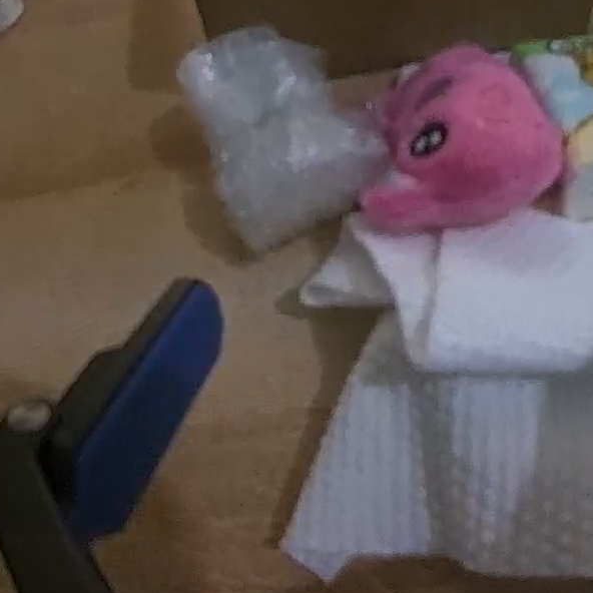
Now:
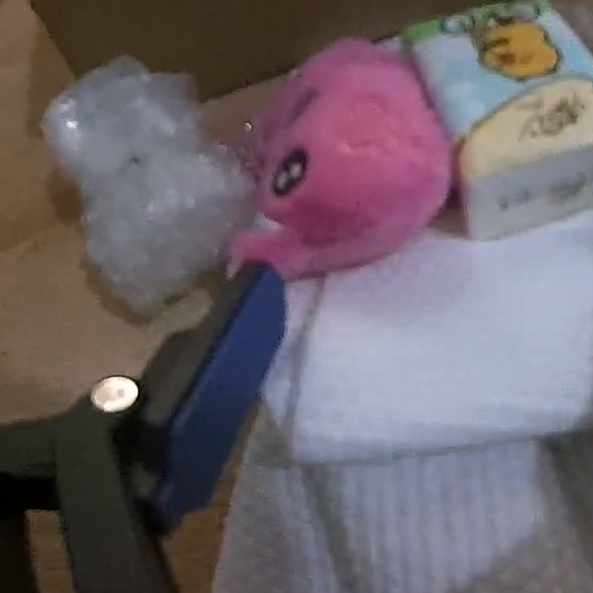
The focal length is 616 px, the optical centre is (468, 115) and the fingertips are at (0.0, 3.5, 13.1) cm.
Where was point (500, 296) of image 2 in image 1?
[589, 265]
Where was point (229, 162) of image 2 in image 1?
[365, 127]
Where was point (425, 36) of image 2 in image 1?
[533, 52]
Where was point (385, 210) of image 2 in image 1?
[513, 176]
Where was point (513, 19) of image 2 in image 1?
out of view
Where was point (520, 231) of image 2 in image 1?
out of view
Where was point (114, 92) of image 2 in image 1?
[255, 53]
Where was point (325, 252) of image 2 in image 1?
[452, 207]
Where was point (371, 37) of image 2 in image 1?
[485, 46]
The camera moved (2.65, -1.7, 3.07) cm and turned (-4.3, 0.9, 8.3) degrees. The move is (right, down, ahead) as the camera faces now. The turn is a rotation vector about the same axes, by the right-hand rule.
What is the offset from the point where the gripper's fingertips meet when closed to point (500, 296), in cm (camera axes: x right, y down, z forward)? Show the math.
In image 1: (589, 265)
Lens distortion: small
Without the rotation = (589, 265) rotated by (4.3, -0.9, -8.3) degrees = (594, 199)
Shift in y = 199 - 296 = -97 px
Pixels from centre = 199 - 115 = 84 px
Depth = (focal length · move down - pixels from centre · move ahead) / shift = (616 · (-1.7) - 84 · 3.07) / (-97) = (-1047.2 - 257.88) / (-97) = -1305.08 / (-97) = 13.5 cm
Right of the camera = (x - centre x) · depth / focal length = (500 - 468) · 13.5 / 616 = 0.7 cm
Down from the camera = (y - centre y) · depth / focal length = (296 - 115) · 13.5 / 616 = 4.0 cm
From the fingertips = (right, down, depth) - fingertips = (0.7, 4.0, 13.5) - (0.0, 3.5, 13.1) = (0.7, 0.5, 0.4) cm
Between the fingers? yes
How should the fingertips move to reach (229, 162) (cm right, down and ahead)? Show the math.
In image 1: (365, 127)
Lens distortion: too large to triangulate
Depth by eye ≈ 15.0 cm
Right of the camera ≈ -6.2 cm
Down from the camera ≈ 1.2 cm
From the fingertips = (right, down, depth) - fingertips = (-6.2, 1.2, 15.0) - (0.0, 3.5, 13.1) = (-6.2, -2.3, 1.9) cm
Between the fingers? no
